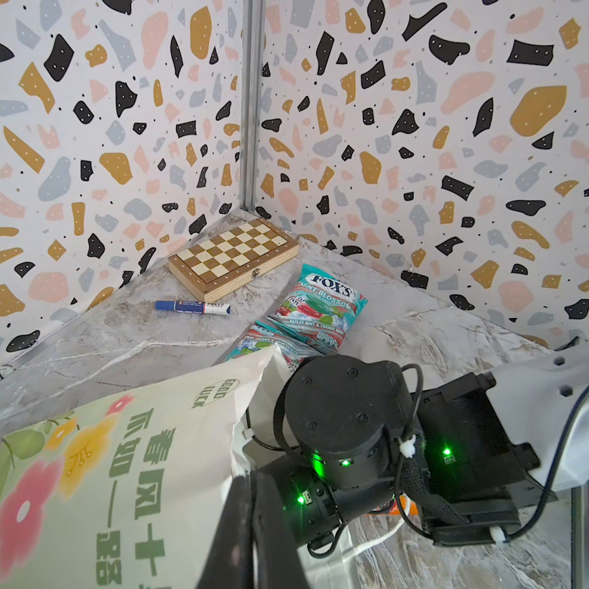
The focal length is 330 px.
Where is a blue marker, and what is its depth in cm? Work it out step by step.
Pixel: (193, 307)
Edges: (154, 305), (231, 309)
Size in pixels = √((231 − 154)² + (309 − 305)²) = 77 px
Physical size ≈ 13.3 cm
Distance from the camera = focal length × physical size ÷ size in pixels = 330 × 13.3 ÷ 77 = 57.0 cm
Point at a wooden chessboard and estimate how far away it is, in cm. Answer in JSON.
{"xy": [234, 256], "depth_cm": 64.0}
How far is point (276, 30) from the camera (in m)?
0.62
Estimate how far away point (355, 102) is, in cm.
61.5
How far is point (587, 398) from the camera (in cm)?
17.9
